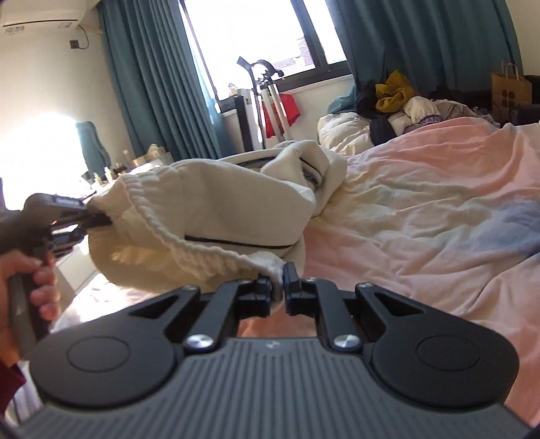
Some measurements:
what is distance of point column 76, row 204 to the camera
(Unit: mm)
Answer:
214 mm
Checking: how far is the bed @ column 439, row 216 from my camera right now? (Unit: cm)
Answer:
31.5 cm
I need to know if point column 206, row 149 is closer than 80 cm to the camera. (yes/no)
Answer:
No
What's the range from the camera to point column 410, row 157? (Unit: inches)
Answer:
17.8 in
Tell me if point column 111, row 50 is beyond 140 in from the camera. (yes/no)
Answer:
No
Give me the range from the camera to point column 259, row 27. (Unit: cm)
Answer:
144.7 cm
